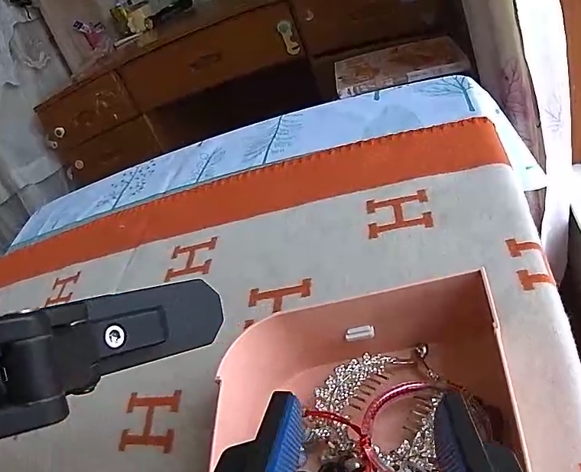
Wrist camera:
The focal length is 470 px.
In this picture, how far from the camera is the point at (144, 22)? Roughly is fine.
1442 millimetres

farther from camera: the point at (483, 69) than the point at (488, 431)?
yes

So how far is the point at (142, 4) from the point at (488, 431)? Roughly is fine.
1775 millimetres

